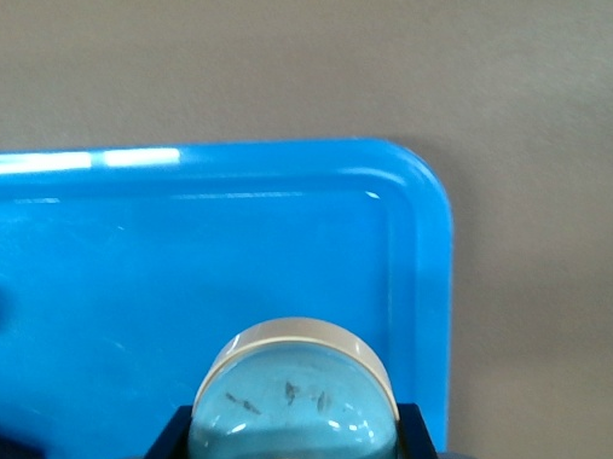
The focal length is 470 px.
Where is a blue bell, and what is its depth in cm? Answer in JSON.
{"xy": [291, 431], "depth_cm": 11.5}
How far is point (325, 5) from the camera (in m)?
0.203
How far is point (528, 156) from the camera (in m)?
0.209
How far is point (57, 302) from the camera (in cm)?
24.8
